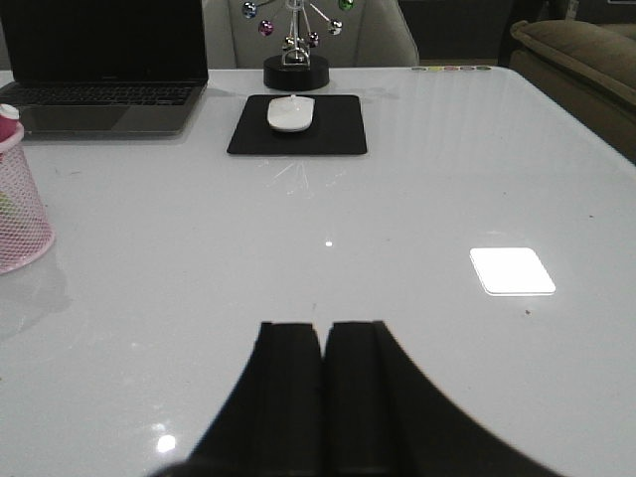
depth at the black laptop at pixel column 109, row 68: 76.1 cm
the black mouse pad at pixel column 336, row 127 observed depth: 62.8 cm
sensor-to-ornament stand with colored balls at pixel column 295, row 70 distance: 74.3 cm
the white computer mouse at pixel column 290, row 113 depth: 61.4 cm
